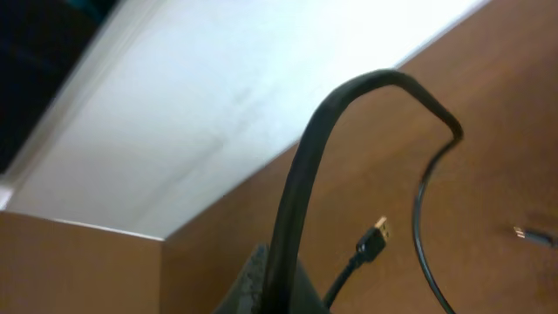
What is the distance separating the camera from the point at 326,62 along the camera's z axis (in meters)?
0.492

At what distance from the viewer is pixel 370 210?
450 mm

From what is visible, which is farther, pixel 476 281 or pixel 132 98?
pixel 132 98

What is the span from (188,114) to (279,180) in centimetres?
22.8

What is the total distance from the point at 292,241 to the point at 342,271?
0.414m

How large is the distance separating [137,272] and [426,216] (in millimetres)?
688

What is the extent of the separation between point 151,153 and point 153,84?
16.5 centimetres

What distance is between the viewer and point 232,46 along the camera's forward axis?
0.436 m

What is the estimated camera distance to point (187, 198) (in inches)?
27.68

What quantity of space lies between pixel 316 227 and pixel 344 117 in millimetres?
219

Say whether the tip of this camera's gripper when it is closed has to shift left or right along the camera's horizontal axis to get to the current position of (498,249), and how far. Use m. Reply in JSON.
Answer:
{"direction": "right", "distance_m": 0.259}

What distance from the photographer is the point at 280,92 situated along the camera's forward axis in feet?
1.705

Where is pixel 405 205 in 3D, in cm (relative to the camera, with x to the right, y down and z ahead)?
(18.7, 7.1, 41.8)

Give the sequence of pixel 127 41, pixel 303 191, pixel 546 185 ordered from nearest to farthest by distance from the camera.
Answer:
pixel 303 191 → pixel 546 185 → pixel 127 41

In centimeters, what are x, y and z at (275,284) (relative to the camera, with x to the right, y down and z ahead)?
(-0.1, 2.9, 6.5)

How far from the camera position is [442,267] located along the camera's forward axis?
358mm

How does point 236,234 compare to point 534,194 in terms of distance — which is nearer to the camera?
point 534,194

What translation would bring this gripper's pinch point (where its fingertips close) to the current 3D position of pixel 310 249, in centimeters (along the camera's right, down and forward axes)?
(5.5, 12.7, 39.8)

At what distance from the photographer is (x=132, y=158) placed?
0.567m

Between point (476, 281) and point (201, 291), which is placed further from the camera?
point (201, 291)

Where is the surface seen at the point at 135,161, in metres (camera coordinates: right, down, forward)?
(-0.294, 0.009, 0.576)

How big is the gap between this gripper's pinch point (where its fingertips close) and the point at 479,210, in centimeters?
36.6

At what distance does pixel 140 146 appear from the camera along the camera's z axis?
550 millimetres

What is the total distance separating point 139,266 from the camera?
728mm

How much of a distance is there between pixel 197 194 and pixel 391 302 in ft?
1.603

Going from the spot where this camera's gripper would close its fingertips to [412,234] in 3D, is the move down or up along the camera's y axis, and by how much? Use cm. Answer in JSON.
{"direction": "down", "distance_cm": 7.4}

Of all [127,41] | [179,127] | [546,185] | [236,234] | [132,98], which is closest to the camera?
[546,185]
